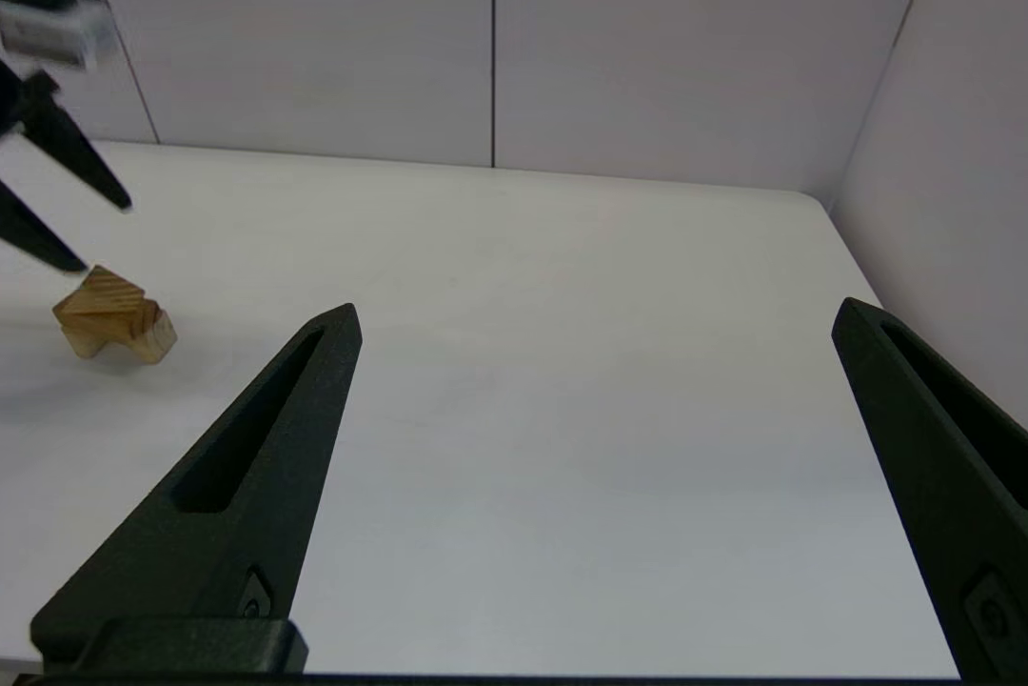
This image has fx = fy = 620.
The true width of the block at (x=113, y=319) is 7.2 centimeters.
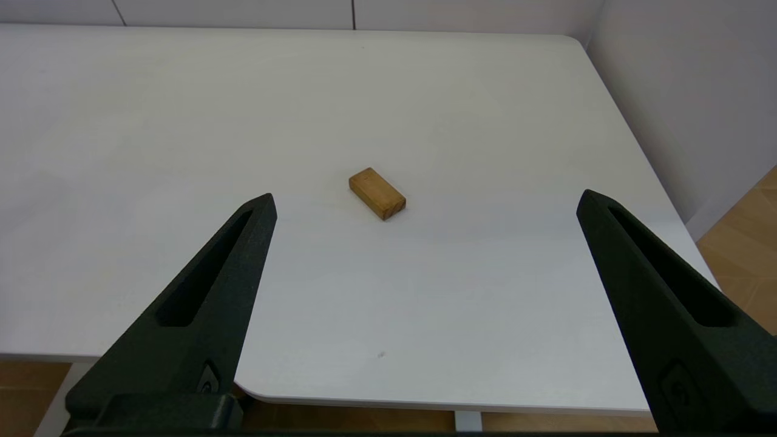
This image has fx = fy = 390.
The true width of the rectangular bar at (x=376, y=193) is 3.2 centimeters.
